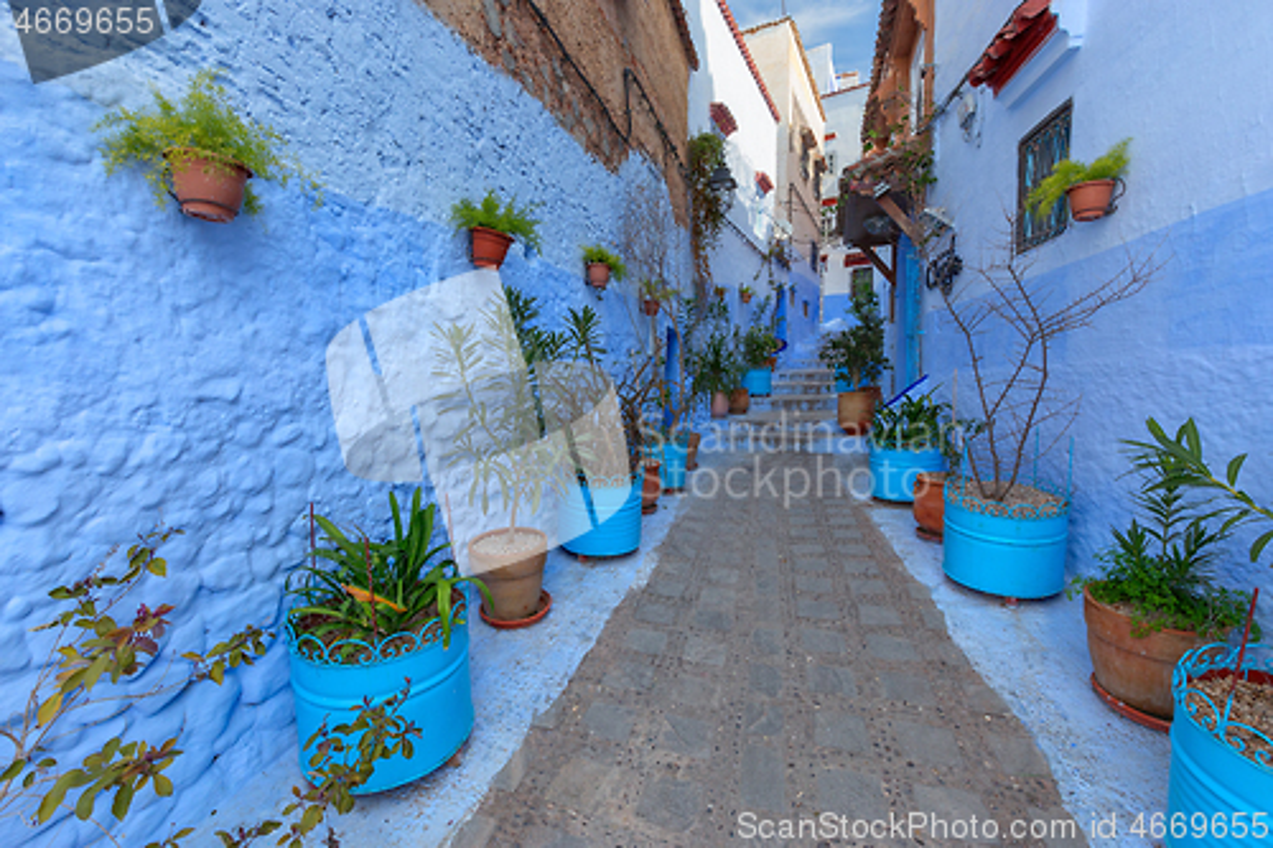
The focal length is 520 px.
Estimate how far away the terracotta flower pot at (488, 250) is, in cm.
300.6
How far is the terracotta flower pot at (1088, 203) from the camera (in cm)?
256.0
